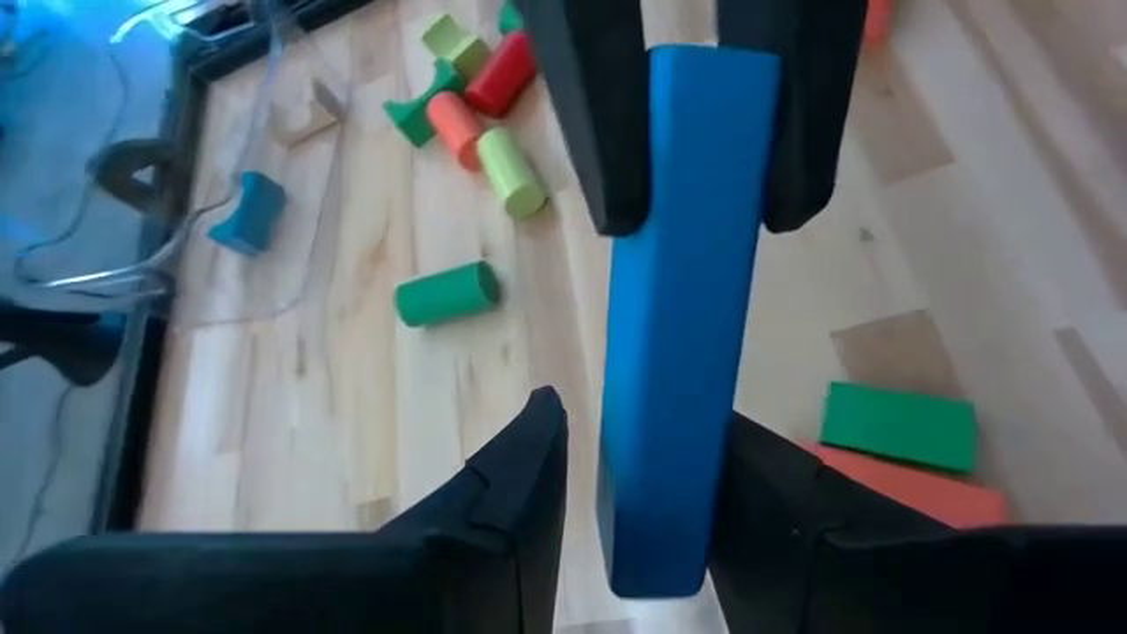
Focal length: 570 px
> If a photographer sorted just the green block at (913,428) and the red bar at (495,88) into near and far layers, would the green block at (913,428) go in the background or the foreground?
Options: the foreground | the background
the foreground
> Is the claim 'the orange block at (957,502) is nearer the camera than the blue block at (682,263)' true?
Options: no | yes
no
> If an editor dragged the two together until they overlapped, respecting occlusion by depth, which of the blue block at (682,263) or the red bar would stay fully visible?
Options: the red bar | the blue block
the blue block
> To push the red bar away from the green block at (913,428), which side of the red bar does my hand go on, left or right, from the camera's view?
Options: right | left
right
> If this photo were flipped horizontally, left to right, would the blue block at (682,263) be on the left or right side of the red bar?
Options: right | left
left
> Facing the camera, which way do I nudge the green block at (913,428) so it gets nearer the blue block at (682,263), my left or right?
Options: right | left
right
